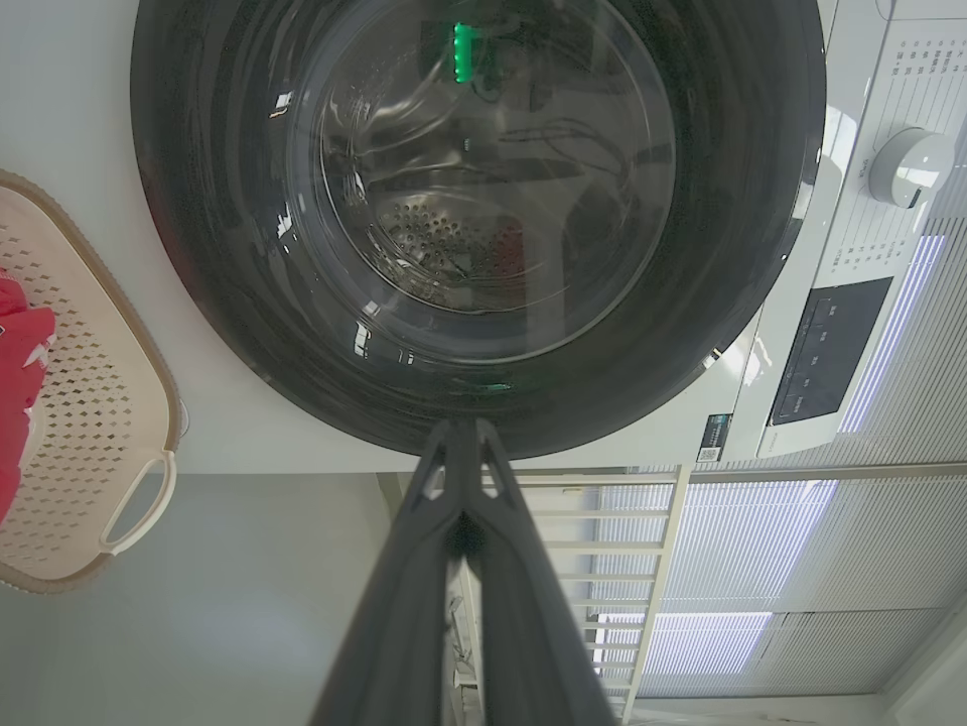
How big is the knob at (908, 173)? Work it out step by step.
True size ≈ 5.6 cm
Edges: (898, 206), (924, 129)
Apparent size = √((924 - 898)² + (206 - 129)²) = 81 px
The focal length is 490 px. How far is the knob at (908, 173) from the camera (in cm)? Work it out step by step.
Depth = focal length · true size / apparent size = 490 · 5.6 / 81 = 33.9 cm
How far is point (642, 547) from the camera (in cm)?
179.4
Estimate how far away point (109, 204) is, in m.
0.404
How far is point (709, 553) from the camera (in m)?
1.871
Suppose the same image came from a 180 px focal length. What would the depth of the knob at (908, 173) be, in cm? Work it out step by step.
Depth = focal length · true size / apparent size = 180 · 5.6 / 81 = 12.4 cm
